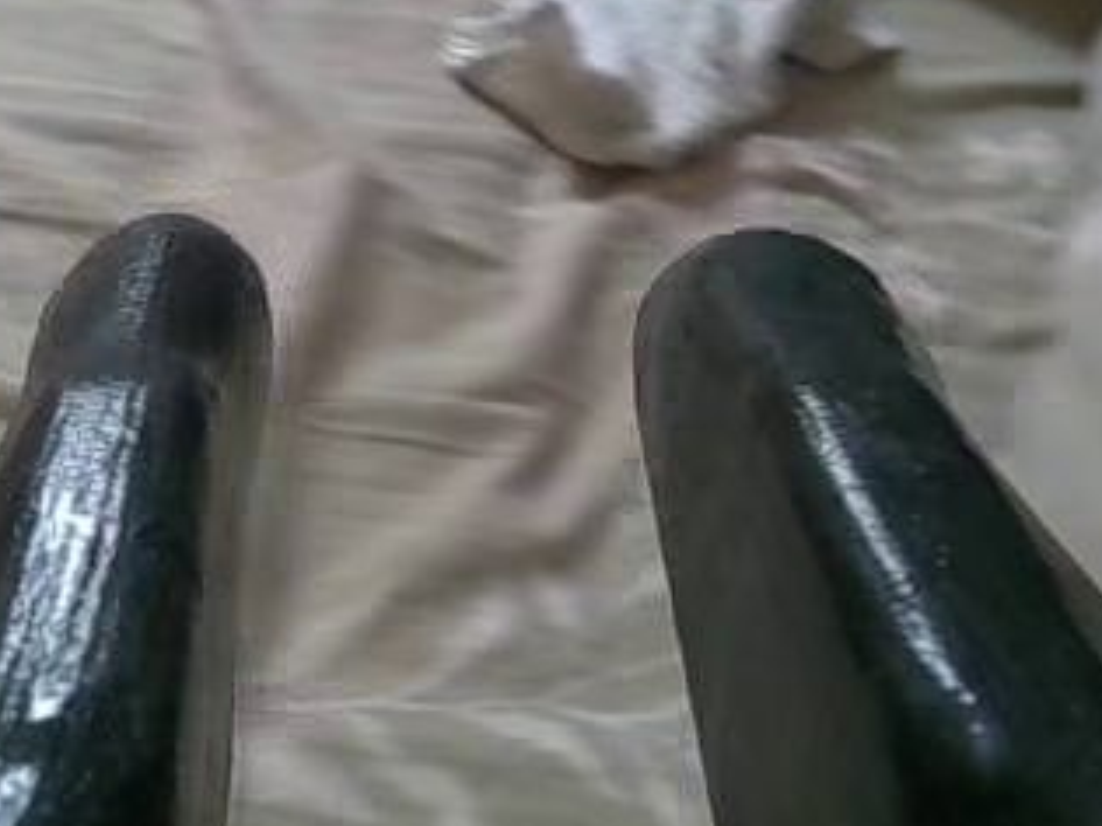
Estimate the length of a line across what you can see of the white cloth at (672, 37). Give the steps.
Physical span ~ 16.3 cm
Edge pixels: (445, 51), (875, 25)
Span in pixels = sqrt((875 - 445)**2 + (51 - 25)**2) = 431 px
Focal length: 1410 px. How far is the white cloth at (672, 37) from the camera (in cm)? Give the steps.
Depth = focal length * physical span / span in pixels = 1410 * 16.3 / 431 = 53.3 cm
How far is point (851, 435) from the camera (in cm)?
7.2
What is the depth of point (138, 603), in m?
0.06
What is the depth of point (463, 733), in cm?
31.9
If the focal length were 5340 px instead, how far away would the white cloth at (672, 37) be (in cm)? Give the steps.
Depth = focal length * physical span / span in pixels = 5340 * 16.3 / 431 = 202.0 cm
